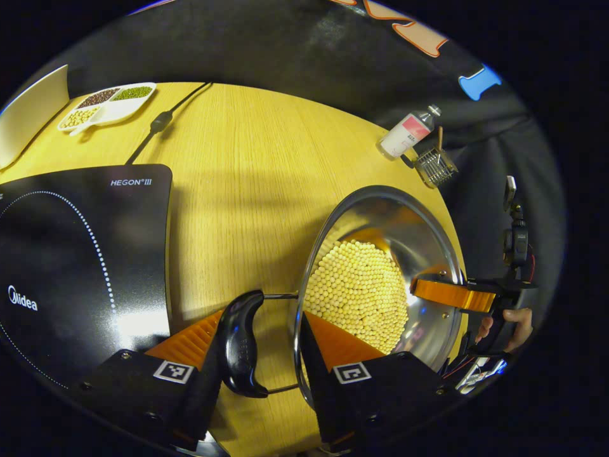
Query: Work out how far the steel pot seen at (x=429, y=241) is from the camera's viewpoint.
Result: Around 216 millimeters
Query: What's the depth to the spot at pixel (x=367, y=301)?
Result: Around 209 millimeters
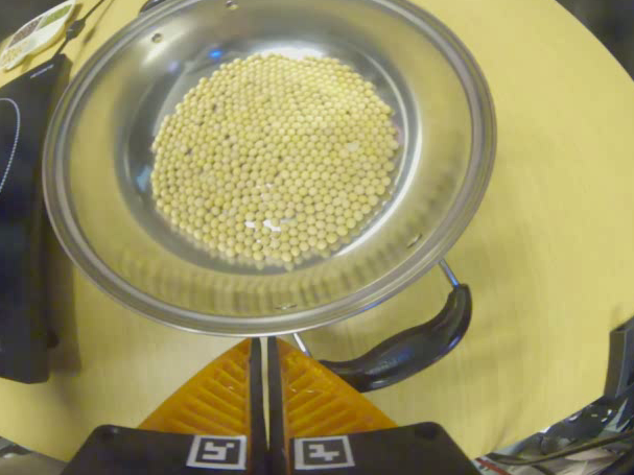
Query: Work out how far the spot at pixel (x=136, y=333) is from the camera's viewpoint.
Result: Around 206 millimeters
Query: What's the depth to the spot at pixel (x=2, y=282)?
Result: Around 163 millimeters
